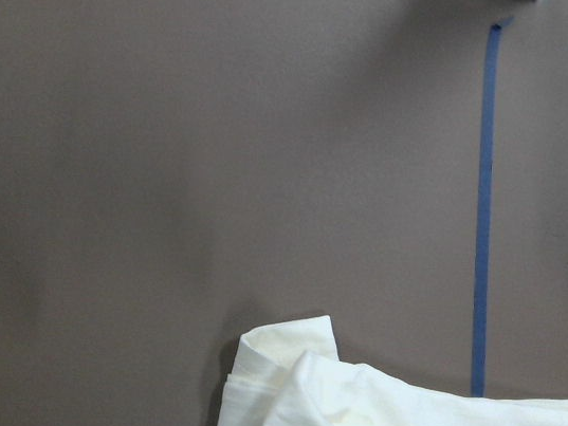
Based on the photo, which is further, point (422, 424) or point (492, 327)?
point (492, 327)

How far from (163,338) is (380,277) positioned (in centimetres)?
12.4

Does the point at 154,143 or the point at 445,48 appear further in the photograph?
the point at 445,48

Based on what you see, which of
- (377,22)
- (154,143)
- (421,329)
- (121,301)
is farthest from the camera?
(377,22)

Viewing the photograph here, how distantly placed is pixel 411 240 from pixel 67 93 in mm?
204

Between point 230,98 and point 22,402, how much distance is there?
0.177m

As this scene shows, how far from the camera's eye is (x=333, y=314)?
266 mm

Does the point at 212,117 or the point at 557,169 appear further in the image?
the point at 557,169

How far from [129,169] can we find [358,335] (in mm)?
149

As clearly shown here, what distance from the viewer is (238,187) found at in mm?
260

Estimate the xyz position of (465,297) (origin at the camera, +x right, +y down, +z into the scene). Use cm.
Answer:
(10.9, 5.1, 29.9)

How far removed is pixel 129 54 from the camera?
0.253 meters

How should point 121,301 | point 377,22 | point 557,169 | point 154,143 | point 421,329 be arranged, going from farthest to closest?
point 557,169 > point 377,22 > point 421,329 > point 154,143 > point 121,301

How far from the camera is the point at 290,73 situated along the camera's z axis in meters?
0.285

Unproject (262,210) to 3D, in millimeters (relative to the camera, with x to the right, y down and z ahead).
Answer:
(-11, -1, 263)

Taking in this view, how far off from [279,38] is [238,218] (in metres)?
0.110

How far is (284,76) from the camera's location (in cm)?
28.3

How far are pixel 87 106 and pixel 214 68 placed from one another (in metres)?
0.070

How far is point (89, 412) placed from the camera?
0.215 meters

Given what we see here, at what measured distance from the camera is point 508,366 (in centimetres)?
30.1

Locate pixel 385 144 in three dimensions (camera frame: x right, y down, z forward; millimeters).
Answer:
(61, -41, 299)

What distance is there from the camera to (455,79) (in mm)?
328

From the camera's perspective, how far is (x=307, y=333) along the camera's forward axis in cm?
25.4
